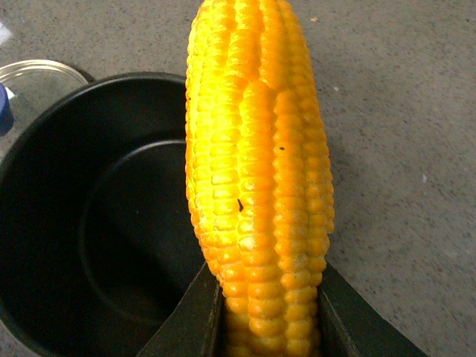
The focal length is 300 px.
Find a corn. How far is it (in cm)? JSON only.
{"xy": [260, 193], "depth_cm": 7.3}
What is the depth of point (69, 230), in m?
0.23
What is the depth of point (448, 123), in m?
0.23
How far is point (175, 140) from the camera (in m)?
0.25
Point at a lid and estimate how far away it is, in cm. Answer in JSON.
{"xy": [35, 83], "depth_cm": 29.6}
